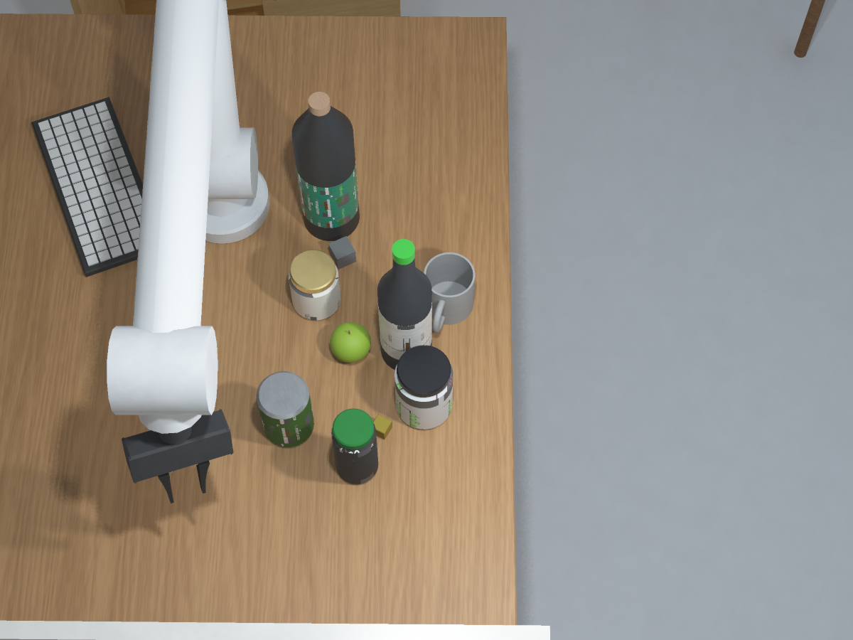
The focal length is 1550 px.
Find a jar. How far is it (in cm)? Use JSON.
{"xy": [314, 284], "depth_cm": 225.8}
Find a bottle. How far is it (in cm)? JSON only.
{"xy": [404, 305], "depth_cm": 212.6}
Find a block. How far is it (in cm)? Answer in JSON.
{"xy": [342, 252], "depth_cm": 236.0}
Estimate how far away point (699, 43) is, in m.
3.55
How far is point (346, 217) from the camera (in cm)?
235.8
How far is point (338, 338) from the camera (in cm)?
227.0
